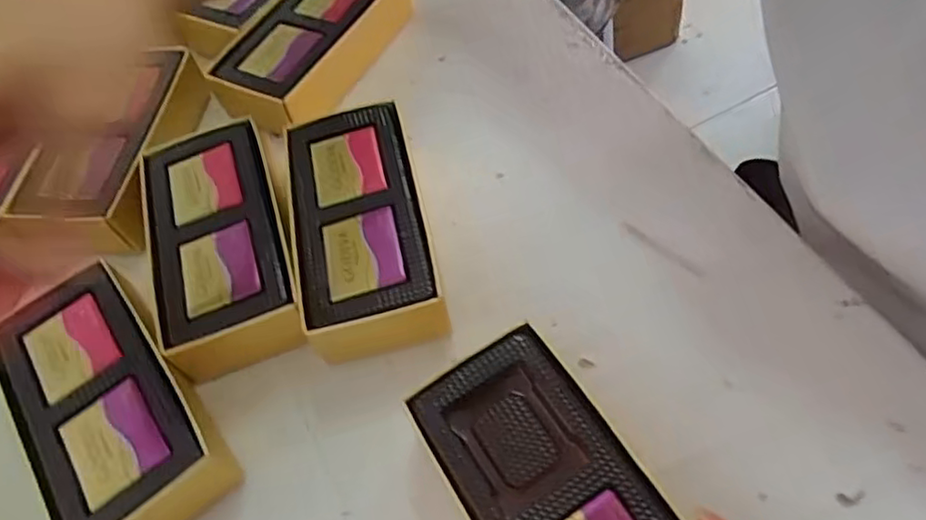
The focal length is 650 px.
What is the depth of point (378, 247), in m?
0.273
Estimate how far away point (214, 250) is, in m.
0.277
